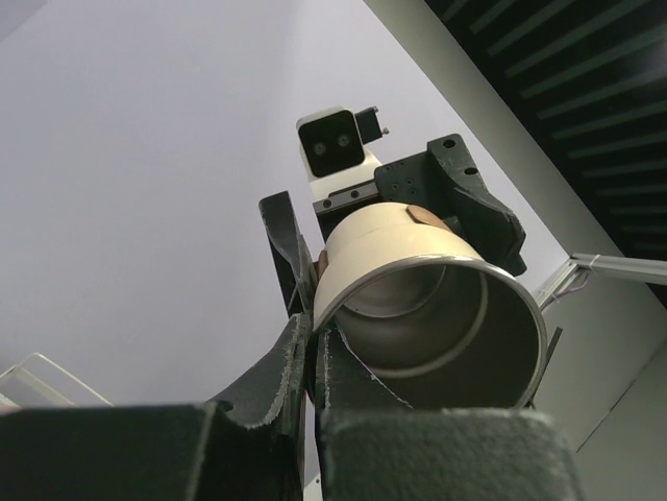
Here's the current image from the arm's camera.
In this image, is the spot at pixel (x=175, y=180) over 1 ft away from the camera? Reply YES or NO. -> YES
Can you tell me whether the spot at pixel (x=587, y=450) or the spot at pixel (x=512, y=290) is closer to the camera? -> the spot at pixel (x=512, y=290)
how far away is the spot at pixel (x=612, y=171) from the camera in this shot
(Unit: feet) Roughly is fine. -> 8 ft
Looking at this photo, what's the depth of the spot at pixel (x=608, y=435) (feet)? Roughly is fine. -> 9 ft
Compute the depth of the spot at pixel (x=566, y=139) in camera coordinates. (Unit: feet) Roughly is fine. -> 8 ft
